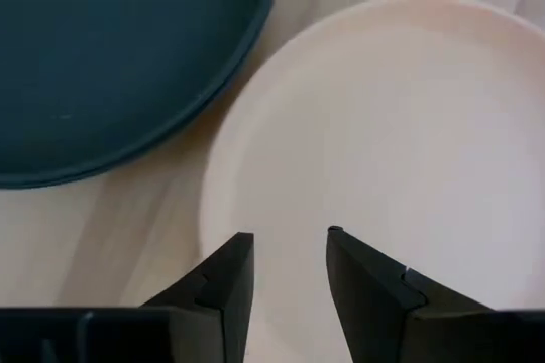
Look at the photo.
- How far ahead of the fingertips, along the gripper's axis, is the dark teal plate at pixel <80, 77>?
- 0.056 m
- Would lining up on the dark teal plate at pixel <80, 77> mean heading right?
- No
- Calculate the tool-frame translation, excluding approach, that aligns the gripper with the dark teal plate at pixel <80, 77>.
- Left: 0.093 m; up: 0.049 m
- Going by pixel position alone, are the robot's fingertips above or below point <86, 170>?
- Below
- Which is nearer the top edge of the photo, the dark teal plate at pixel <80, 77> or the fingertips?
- The dark teal plate at pixel <80, 77>
